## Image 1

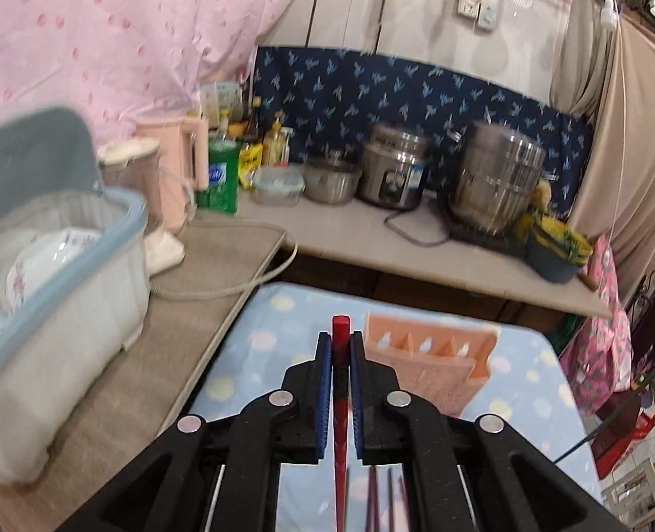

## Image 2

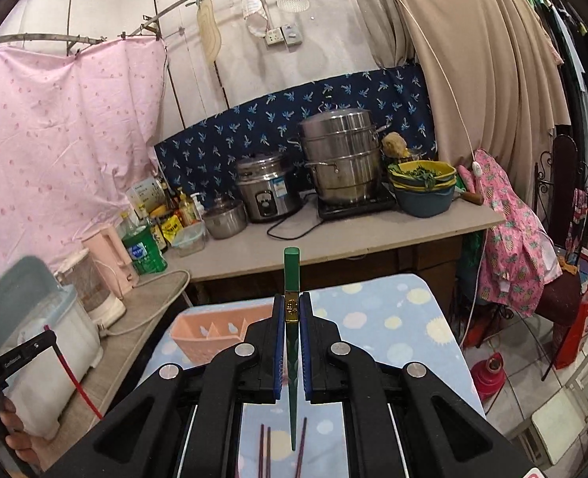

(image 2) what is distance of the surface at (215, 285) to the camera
866 mm.
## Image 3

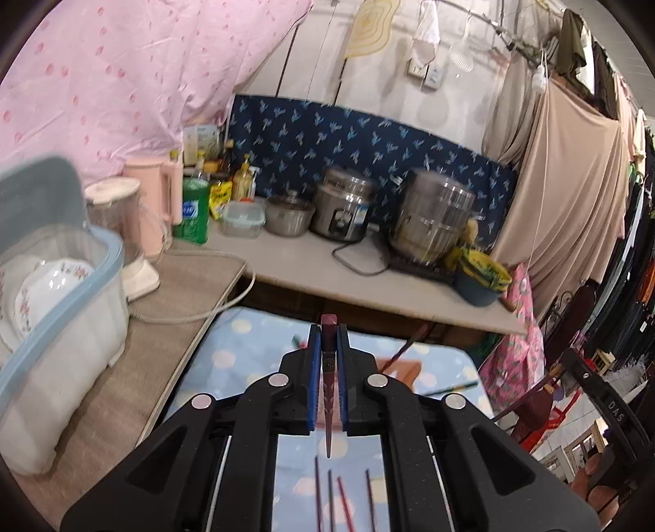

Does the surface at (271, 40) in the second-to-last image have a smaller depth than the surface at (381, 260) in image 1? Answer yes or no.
No.
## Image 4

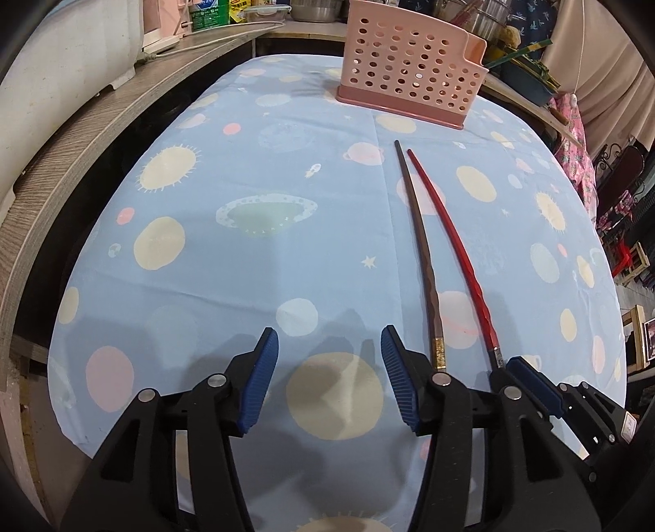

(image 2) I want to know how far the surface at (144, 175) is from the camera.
1111 mm.
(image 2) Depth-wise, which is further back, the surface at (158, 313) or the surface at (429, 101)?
The surface at (429, 101).
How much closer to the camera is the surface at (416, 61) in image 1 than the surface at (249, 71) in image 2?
153 mm.
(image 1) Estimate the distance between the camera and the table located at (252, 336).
490 mm.
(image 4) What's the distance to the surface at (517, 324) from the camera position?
154 mm.
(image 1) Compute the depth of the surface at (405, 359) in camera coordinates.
316 mm.
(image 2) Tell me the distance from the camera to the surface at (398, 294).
499 mm.
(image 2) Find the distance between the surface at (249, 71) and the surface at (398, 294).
1210 mm.
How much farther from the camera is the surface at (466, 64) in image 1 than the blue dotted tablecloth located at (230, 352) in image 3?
466 mm.
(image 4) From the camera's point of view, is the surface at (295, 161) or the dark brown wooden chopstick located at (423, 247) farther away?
The surface at (295, 161).
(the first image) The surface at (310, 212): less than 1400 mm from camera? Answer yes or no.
Yes.
